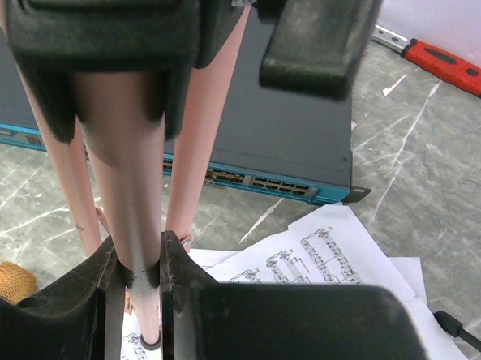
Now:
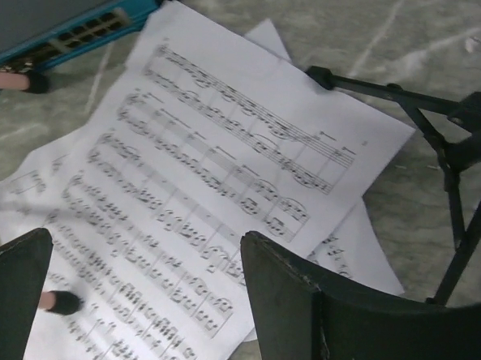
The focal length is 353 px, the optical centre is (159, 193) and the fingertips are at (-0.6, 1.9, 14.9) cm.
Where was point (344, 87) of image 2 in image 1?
[462, 338]
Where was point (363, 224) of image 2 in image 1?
out of view
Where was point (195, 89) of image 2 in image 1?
[340, 277]
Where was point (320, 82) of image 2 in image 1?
[447, 328]
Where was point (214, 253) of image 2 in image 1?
out of view
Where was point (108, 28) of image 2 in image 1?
[292, 191]
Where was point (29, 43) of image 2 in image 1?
[234, 169]
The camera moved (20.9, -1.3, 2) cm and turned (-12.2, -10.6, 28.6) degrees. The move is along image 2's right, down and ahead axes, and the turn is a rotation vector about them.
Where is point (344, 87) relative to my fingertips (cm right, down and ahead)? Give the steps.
In image 1: (462, 338)
Lens distortion: small
With the camera's turn undone = (462, 338) rotated by (12.2, 10.6, -28.6) degrees = (612, 73)
Parallax in x = 612 − 344 = 268 px
Pixels from centre = 612 − 159 = 453 px
Depth = (focal length × move right − pixels from centre × move ahead) ÷ parallax = (353 × 20.9 − 453 × 2) ÷ 268 = (7377.7 − 906) ÷ 268 = 6471.7 ÷ 268 = 24.1 cm
Right of the camera = (x − centre x) × depth ÷ focal length = (344 − 159) × 24.1 ÷ 353 = 12.6 cm
Down from the camera = (y − centre y) × depth ÷ focal length = (87 − 193) × 24.1 ÷ 353 = -7.2 cm
Offset = (right, down, depth) − fingertips = (12.6, -7.2, 24.1) − (-0.6, 1.9, 14.9) = (13.2, -9.1, 9.2) cm
Is that point where the fingertips would close? no
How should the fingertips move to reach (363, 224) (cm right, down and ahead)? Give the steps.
In image 1: out of view, so can't triangulate
Estimated depth ≈ 22.7 cm
Right of the camera = (x − centre x) × depth ÷ focal length = (363 − 159) × 22.7 ÷ 353 = 13.1 cm
Down from the camera = (y − centre y) × depth ÷ focal length = (224 − 193) × 22.7 ÷ 353 = 2.0 cm
Offset = (right, down, depth) − fingertips = (13.1, 2.0, 22.7) − (-0.6, 1.9, 14.9) = (13.7, 0.1, 7.8) cm
Is that point where the fingertips would close? no
